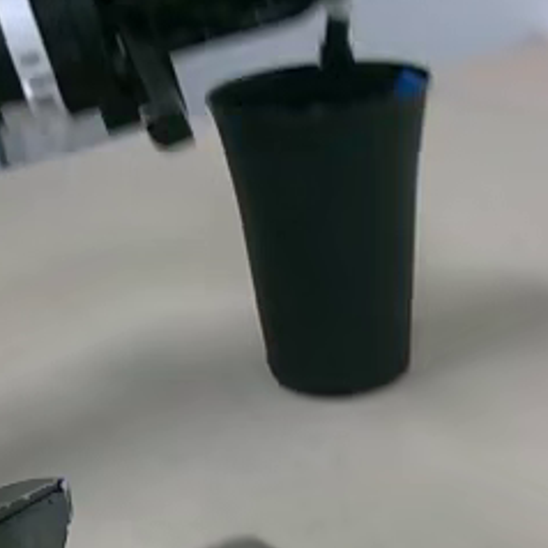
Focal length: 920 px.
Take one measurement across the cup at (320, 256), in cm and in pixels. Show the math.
Physical size ≈ 12.0 cm
Endpoints: (320, 67), (320, 394)
Apparent size = 394 − 67 = 327 px
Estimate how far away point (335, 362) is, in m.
0.334
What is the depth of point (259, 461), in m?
0.317
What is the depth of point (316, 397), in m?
0.347
